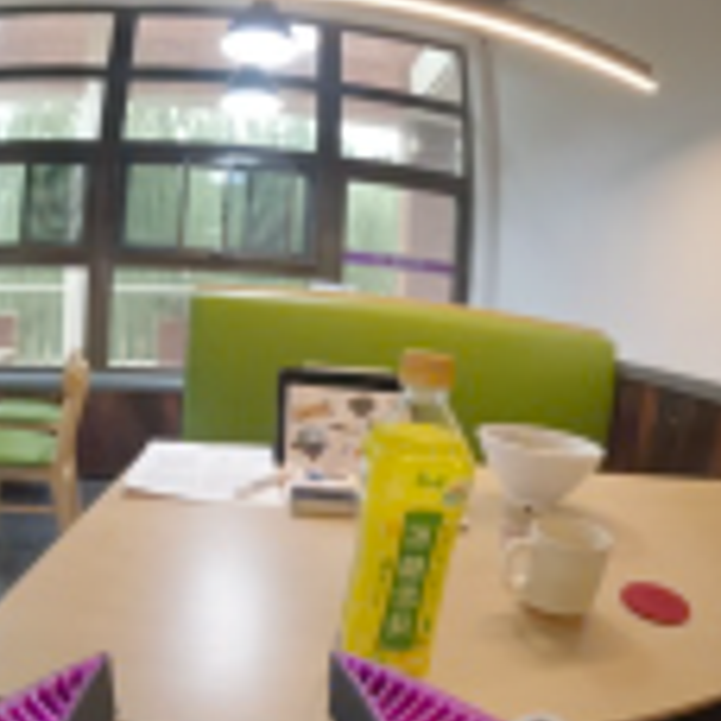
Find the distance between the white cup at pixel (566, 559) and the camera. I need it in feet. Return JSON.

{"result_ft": 1.5}

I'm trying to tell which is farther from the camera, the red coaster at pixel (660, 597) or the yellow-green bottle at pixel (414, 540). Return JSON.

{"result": "red coaster"}

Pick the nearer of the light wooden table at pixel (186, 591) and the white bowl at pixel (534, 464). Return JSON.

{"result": "light wooden table"}

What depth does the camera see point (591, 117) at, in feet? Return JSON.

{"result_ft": 7.3}

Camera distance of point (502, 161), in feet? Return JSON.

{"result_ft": 10.6}

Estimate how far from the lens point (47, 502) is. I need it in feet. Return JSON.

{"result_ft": 7.9}

